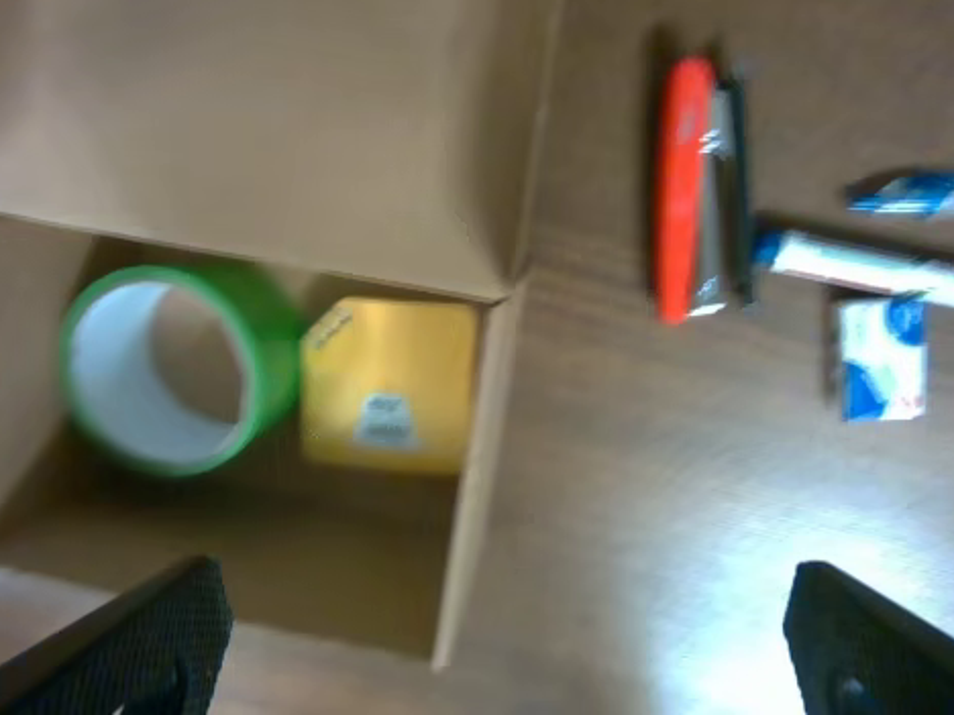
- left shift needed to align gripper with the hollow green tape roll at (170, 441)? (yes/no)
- Yes
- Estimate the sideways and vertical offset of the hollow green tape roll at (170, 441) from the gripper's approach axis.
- Left by 15.5 cm; down by 9.2 cm
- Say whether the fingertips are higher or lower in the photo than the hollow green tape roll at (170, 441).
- Lower
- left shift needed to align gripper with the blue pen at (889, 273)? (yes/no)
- No
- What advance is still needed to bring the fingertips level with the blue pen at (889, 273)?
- 18.8 cm
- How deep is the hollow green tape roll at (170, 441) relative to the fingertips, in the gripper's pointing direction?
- 18.1 cm
